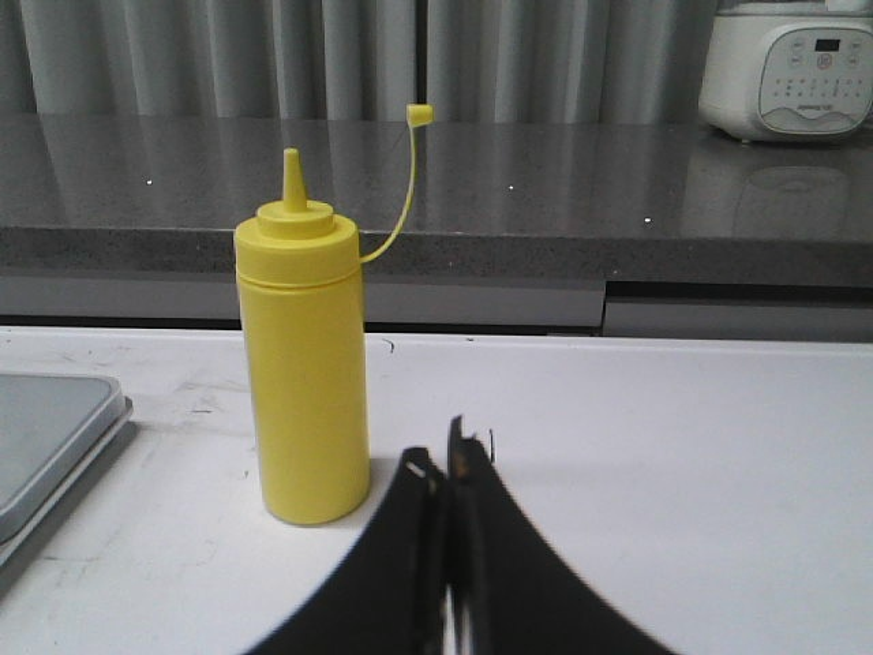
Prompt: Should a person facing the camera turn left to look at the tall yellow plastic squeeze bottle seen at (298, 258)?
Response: no

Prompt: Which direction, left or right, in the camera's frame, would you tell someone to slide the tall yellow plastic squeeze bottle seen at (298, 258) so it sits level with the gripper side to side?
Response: right

